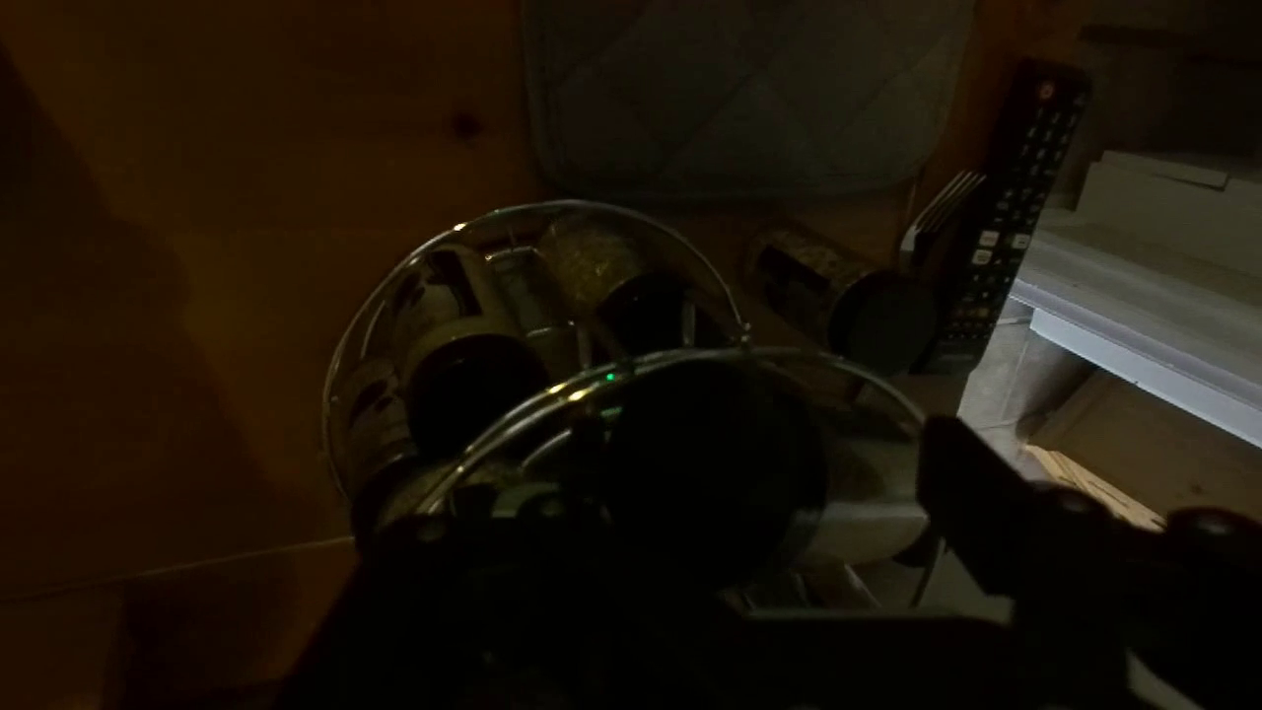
<question>Would a gripper entering from the left border of the photo reach the remote sooner than one entering from the right border?</question>
<answer>no</answer>
<question>Suppose the image is a map with north at the top. Is the remote north of the dark round cap at (882, 321)?</question>
<answer>yes</answer>
<question>In a NumPy image array indexed as img[row, col] with row 0 at the top, is the row index of the dark round cap at (882, 321) larger than that of the remote?</question>
<answer>yes</answer>
<question>If the camera pans left, does the remote leave the frame later or earlier than whatever is at the centre right now?</question>
<answer>earlier</answer>
